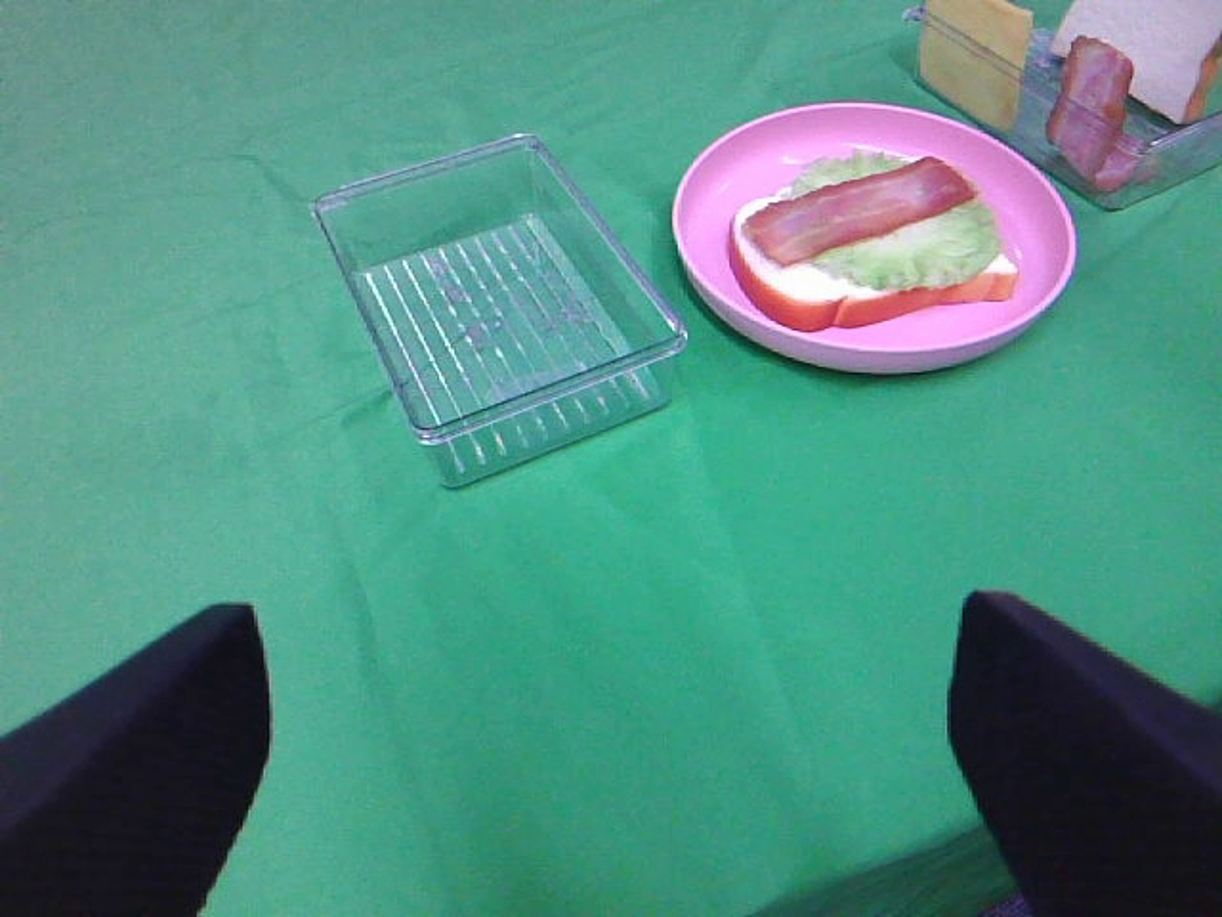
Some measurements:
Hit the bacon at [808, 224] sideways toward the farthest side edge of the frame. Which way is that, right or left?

left

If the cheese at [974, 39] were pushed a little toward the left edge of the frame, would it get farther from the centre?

no

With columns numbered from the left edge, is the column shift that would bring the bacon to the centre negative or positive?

negative

